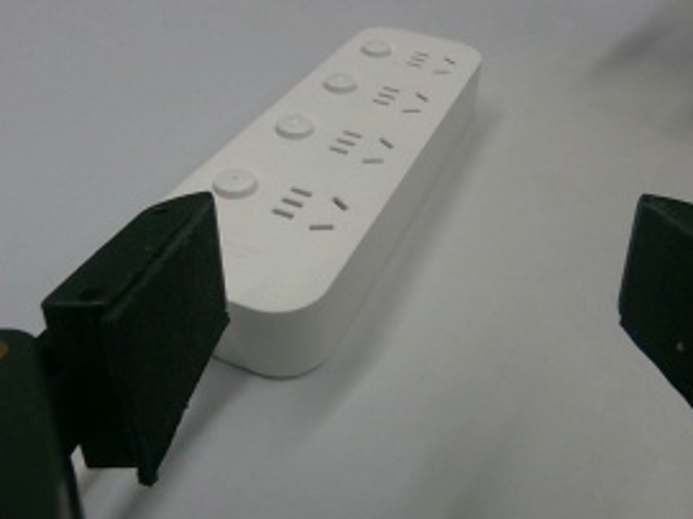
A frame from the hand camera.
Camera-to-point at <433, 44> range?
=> 28.2 cm
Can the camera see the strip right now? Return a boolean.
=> true
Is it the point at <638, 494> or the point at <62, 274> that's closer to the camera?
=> the point at <638, 494>
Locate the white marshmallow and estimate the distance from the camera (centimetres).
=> not found
